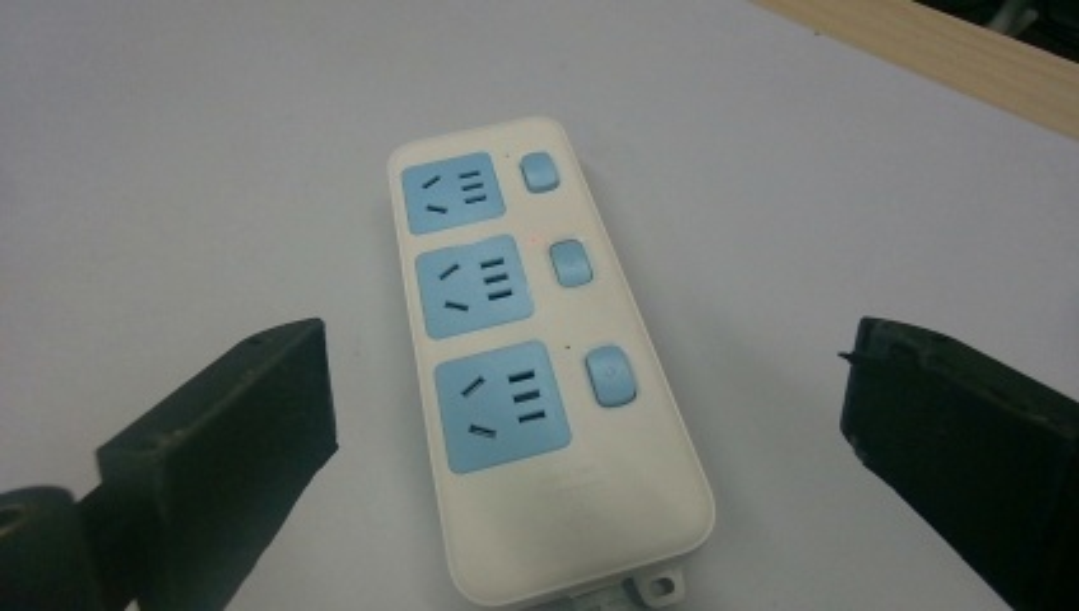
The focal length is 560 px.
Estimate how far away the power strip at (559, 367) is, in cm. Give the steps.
Physical size ~ 6.9 cm
Edge pixels: (421, 391), (652, 352)
Size in pixels = sqrt((652 - 421)**2 + (391 - 352)**2) = 234 px
Depth = focal length * physical size / size in pixels = 560 * 6.9 / 234 = 16.5 cm
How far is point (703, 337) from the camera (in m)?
0.199
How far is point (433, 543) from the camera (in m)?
0.166
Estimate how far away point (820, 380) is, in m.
0.188
